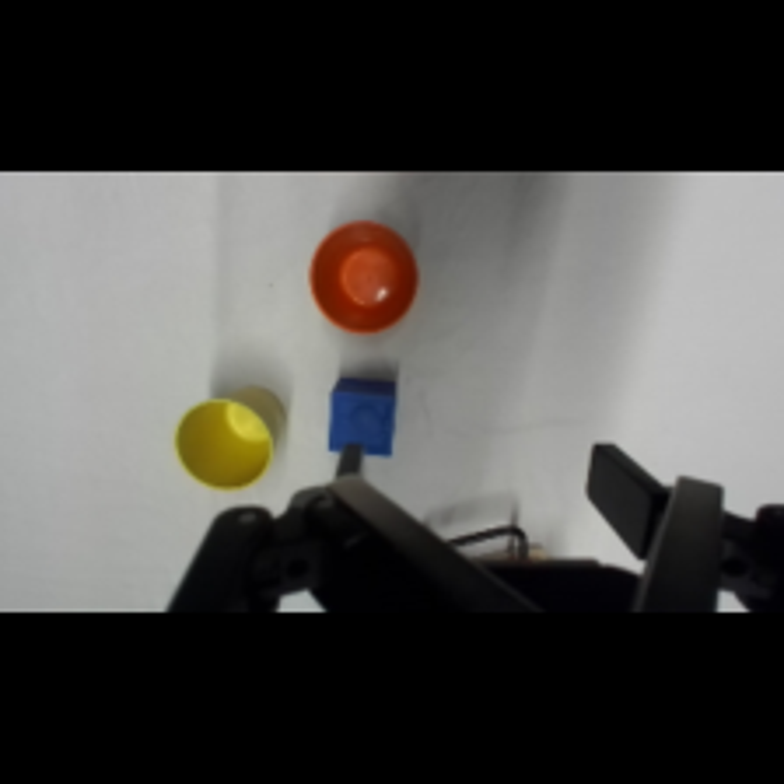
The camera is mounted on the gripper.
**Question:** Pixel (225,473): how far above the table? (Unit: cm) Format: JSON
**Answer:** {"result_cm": 6.0}

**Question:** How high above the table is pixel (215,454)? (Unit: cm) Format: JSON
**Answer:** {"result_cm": 4.4}

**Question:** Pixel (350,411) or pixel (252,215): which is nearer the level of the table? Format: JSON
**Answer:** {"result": "pixel (252,215)"}

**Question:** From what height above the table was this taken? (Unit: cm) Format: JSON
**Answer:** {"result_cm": 40.9}

